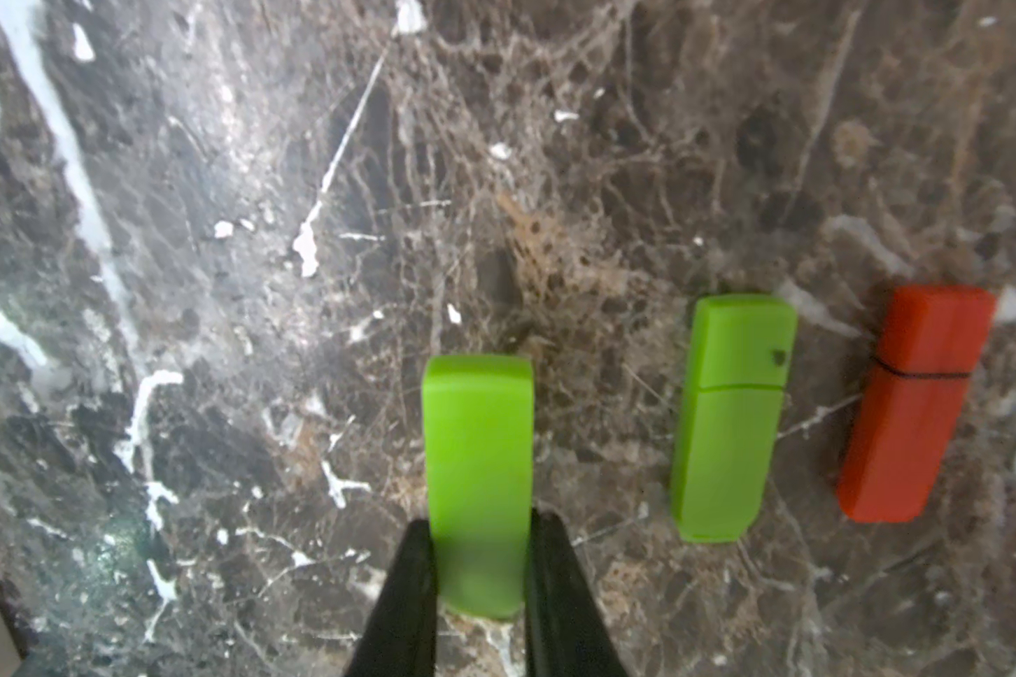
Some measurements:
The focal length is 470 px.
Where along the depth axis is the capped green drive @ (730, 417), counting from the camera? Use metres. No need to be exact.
0.10 metres.
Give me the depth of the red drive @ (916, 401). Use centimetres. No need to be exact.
10 centimetres.
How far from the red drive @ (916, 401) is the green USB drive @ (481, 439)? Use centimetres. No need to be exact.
10 centimetres.
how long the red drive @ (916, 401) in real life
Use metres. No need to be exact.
0.05 metres.
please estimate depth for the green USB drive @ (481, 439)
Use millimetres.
76 millimetres.
